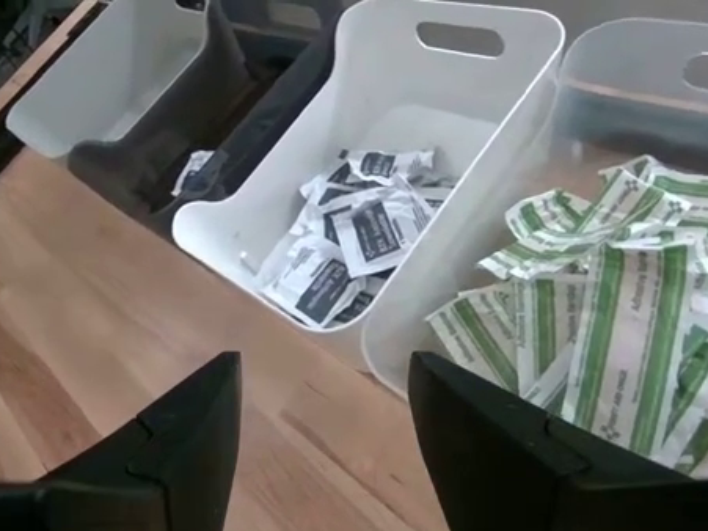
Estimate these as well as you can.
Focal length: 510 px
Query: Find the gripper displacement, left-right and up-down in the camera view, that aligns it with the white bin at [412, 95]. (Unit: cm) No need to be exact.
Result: right: 8 cm / up: 5 cm
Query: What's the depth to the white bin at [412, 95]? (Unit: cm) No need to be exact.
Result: 34 cm
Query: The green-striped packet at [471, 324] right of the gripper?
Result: yes
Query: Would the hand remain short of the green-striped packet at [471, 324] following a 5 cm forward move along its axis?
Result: yes
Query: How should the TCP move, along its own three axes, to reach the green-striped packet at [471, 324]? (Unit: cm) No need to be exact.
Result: right: 7 cm / down: 4 cm / forward: 11 cm
